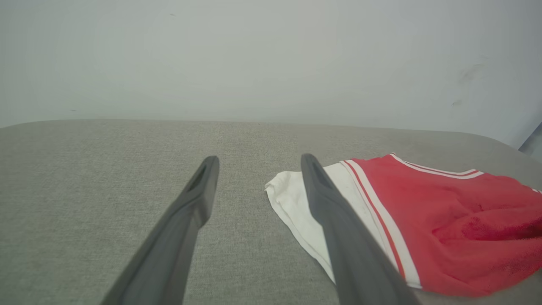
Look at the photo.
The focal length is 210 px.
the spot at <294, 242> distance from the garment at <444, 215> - 15.8 centimetres
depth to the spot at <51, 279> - 13.9 centimetres
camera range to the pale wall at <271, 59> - 49.9 centimetres
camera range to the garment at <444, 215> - 20.4 centimetres
